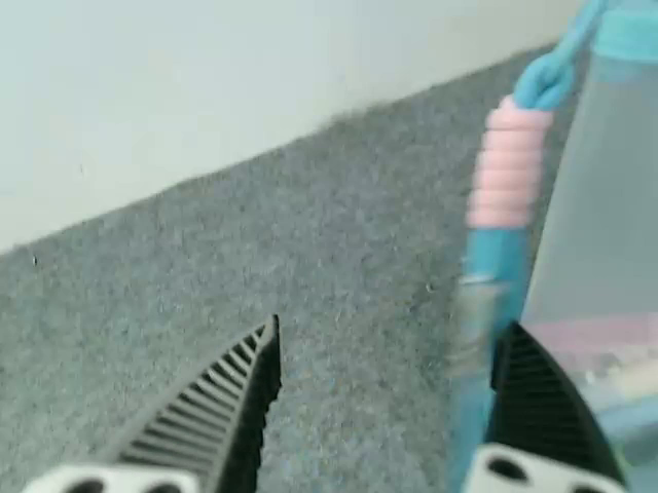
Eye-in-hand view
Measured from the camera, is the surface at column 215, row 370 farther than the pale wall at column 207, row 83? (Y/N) N
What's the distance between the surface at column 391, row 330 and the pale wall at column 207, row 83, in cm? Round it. 24 centimetres
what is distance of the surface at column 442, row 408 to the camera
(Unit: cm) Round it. 25 centimetres
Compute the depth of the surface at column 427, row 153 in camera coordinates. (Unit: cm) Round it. 32 centimetres
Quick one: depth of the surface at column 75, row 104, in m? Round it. 0.36 metres
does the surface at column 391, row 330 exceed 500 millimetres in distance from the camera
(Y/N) N
